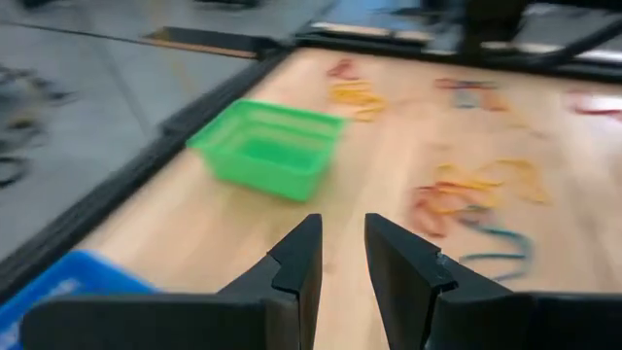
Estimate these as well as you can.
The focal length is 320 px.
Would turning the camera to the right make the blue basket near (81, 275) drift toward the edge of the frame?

Yes

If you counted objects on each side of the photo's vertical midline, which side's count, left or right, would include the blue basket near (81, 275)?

Left

